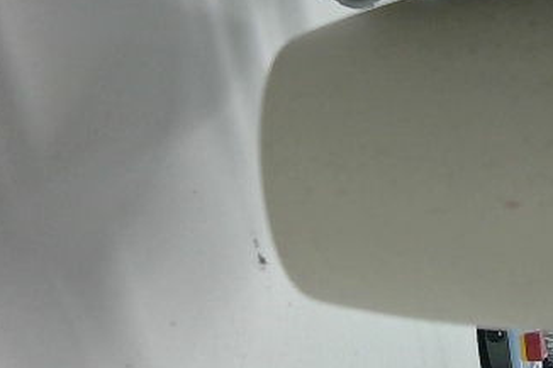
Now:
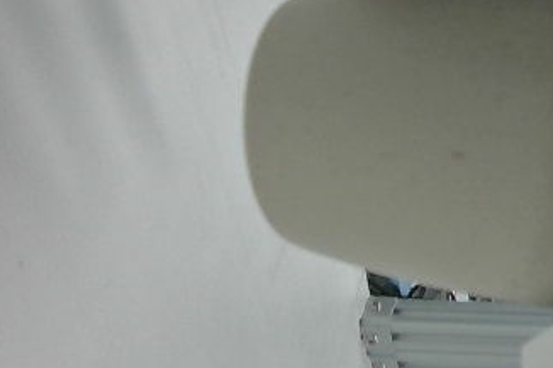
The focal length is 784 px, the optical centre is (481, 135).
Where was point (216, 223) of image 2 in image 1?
out of view
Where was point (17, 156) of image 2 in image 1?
out of view
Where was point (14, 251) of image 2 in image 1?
out of view
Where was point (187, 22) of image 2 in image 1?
out of view
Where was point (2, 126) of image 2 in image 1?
out of view
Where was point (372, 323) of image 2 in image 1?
out of view
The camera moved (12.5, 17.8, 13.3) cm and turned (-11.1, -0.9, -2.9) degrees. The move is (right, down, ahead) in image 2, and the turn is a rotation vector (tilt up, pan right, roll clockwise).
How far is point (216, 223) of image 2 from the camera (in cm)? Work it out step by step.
Match in image 1: out of view, so can't triangulate
Depth ~ 40.7 cm
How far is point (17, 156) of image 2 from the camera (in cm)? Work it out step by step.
Match in image 1: out of view, so can't triangulate
Depth ~ 27.2 cm
